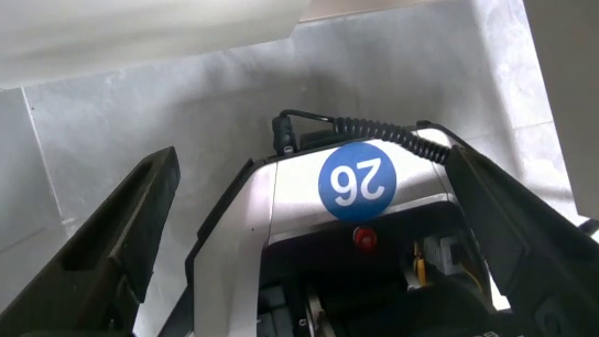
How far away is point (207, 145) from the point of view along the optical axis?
639mm

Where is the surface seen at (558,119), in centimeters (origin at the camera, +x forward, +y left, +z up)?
(61.1, -43.5, 8.2)

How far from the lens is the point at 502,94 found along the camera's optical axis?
71.6 centimetres

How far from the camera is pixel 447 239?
0.49 metres

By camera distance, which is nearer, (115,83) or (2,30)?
(2,30)

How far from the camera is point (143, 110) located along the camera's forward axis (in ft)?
2.00

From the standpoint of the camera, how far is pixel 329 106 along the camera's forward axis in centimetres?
66.4

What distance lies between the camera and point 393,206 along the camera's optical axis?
45.2 centimetres

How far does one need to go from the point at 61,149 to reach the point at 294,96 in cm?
41.5

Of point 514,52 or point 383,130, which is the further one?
point 514,52

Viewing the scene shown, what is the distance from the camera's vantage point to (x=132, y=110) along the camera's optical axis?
1.995 ft

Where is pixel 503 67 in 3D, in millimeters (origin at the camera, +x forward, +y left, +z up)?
(708, -397, 196)

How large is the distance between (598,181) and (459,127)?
23.4 cm

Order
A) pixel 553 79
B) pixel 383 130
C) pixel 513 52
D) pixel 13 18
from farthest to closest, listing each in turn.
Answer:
pixel 513 52 → pixel 553 79 → pixel 383 130 → pixel 13 18

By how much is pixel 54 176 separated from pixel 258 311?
1.411ft

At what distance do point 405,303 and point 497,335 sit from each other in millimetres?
105

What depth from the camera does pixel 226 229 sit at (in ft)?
1.40

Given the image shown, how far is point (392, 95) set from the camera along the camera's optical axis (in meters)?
0.68

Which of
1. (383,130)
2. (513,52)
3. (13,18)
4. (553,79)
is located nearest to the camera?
(13,18)

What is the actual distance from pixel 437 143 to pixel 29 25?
420mm

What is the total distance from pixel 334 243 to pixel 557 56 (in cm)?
46.1

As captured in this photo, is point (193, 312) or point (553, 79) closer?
point (193, 312)

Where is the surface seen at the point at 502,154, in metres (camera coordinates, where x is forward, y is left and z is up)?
(0.735, -0.411, 0.028)
